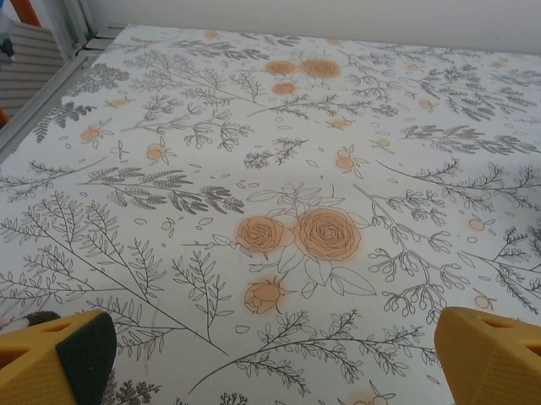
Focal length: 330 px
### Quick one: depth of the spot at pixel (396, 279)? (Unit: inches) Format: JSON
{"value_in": 7.3}

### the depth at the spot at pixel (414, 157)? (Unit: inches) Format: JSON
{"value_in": 9.9}

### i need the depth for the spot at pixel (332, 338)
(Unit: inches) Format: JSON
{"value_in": 6.4}

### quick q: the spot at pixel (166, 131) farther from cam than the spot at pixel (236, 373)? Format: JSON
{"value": true}

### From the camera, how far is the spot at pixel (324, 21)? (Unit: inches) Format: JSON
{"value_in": 16.8}

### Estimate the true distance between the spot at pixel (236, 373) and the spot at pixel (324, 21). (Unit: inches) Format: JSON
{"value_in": 16.7}

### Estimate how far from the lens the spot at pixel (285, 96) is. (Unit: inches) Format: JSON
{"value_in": 11.8}

